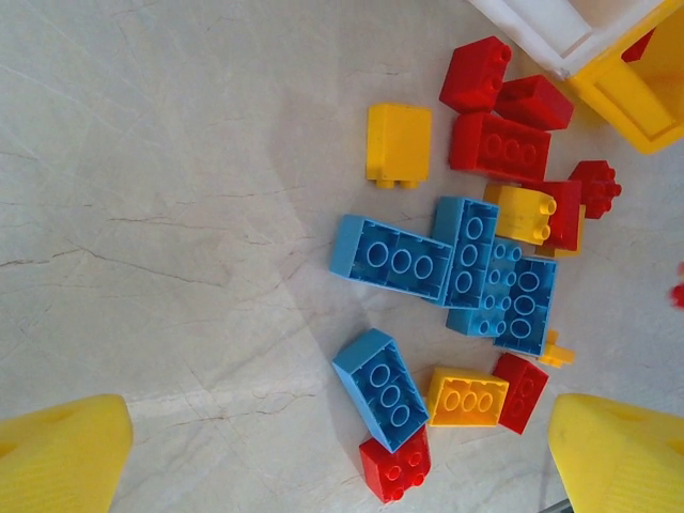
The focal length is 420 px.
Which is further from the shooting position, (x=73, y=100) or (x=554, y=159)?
(x=554, y=159)

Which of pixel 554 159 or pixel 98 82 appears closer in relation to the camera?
pixel 98 82

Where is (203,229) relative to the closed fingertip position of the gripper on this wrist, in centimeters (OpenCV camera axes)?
(-6.1, -4.8, 9.7)

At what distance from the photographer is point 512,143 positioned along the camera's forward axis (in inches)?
9.82

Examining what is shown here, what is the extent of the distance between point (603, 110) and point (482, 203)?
11.7cm

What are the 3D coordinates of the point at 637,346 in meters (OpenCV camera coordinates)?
(0.302, 0.089, 0.415)

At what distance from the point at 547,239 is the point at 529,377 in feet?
0.323

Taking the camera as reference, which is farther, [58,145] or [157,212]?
[157,212]

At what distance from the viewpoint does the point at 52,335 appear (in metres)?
0.167

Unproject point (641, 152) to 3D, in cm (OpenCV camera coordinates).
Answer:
(22.6, -7.8, 30.7)

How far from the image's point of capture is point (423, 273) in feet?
0.759

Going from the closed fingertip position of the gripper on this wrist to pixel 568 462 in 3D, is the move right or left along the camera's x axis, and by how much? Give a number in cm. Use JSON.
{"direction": "right", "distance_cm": 4.8}

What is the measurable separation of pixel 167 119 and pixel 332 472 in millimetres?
212

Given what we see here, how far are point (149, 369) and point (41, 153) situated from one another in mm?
98

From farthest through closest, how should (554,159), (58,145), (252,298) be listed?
(554,159), (252,298), (58,145)

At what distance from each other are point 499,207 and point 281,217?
5.10 inches

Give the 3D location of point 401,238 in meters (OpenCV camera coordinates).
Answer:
(0.035, -0.010, 0.224)

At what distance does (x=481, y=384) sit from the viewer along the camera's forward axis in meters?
0.273

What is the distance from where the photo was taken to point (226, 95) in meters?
0.185

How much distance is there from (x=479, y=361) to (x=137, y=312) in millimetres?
227

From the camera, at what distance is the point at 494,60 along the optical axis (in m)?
0.221

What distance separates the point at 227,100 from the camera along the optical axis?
0.185 meters

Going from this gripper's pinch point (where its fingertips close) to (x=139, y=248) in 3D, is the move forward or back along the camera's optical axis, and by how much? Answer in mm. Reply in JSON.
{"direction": "forward", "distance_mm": 85}

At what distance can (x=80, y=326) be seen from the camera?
17.1 cm

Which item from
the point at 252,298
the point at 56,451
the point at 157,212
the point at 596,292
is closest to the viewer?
the point at 56,451

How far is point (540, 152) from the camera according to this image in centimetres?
26.2

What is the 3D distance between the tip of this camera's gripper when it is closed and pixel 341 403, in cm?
15.9
